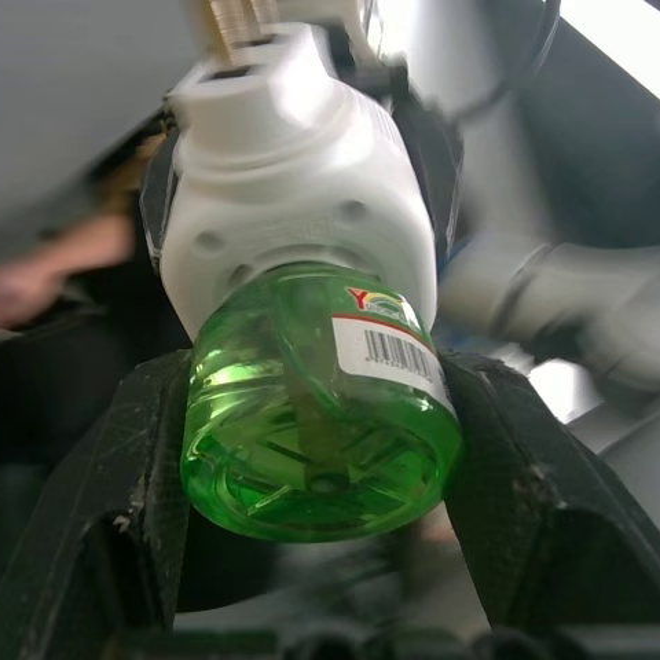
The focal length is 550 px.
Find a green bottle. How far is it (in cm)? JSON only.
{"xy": [323, 429], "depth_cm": 7.1}
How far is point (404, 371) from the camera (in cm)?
7.5
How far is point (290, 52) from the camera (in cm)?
8.6
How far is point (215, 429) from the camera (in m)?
0.069
